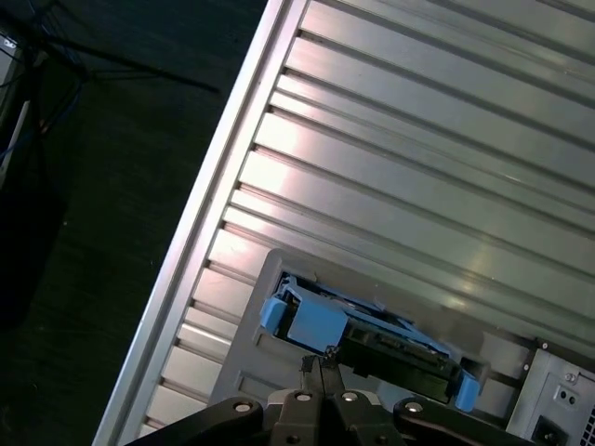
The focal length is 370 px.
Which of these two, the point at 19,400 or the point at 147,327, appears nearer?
the point at 147,327

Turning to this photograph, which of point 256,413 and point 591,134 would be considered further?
point 591,134

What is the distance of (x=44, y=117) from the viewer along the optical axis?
3.770 feet

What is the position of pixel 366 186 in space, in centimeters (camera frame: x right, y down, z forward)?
(6.6, -3.9, 35.0)

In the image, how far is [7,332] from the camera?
113.5 cm

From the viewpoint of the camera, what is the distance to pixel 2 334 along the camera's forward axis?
1134 mm

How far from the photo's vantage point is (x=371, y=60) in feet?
1.153

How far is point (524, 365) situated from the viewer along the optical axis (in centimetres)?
34.4

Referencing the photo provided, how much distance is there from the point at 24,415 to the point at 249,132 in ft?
4.309

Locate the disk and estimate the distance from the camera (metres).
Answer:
(372, 324), 0.210 metres

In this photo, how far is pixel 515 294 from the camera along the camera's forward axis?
348 millimetres

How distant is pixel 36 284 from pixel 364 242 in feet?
3.946

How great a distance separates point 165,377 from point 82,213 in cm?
100.1

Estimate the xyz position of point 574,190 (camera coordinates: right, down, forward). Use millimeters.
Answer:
(266, -36, 350)

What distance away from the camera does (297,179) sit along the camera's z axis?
350 mm

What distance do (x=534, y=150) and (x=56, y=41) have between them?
40.39 inches

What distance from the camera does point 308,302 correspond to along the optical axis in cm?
19.1

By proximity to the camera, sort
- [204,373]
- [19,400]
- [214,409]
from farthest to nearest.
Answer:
[19,400]
[204,373]
[214,409]
